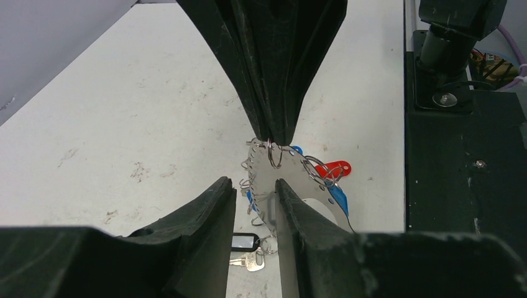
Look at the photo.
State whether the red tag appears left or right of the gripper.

right

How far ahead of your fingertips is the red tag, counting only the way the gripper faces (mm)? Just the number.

121

